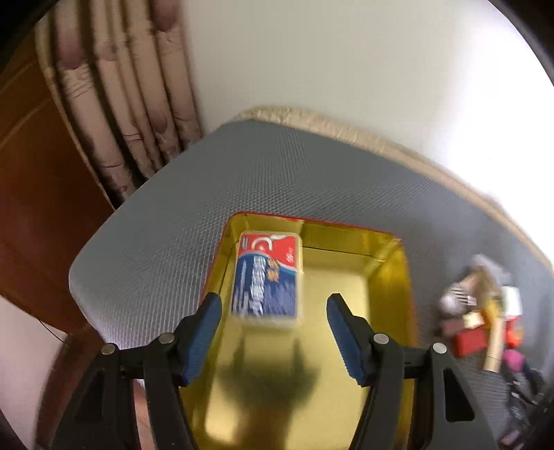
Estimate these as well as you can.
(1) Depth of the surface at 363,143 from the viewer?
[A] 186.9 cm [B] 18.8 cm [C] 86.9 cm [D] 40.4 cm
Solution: [D] 40.4 cm
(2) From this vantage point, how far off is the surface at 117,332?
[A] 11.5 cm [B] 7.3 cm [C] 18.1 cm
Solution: [C] 18.1 cm
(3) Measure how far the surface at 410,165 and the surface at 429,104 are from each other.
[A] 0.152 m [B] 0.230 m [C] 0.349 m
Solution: [A] 0.152 m
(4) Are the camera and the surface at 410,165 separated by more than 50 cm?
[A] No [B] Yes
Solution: [A] No
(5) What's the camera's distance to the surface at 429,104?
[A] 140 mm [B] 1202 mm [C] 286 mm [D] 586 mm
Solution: [C] 286 mm
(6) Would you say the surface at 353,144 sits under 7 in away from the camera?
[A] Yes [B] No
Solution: [B] No
